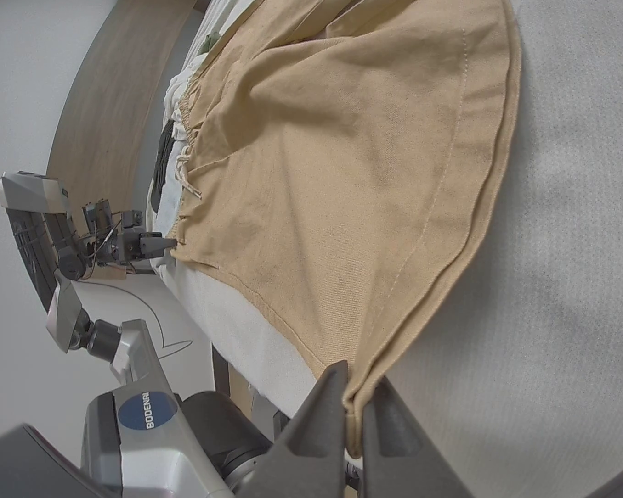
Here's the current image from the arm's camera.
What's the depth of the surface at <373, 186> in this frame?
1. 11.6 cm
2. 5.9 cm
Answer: 1
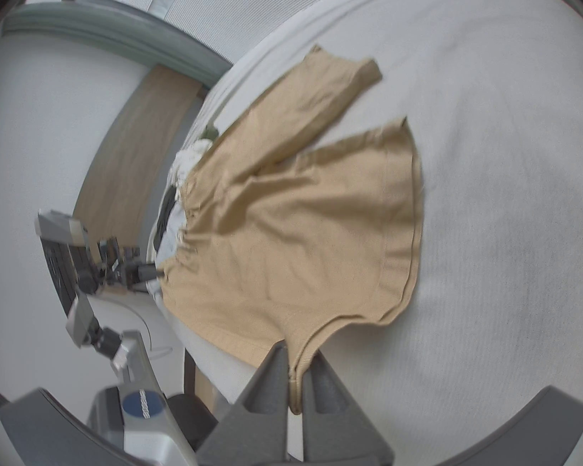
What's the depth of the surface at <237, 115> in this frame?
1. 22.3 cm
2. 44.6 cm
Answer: 2
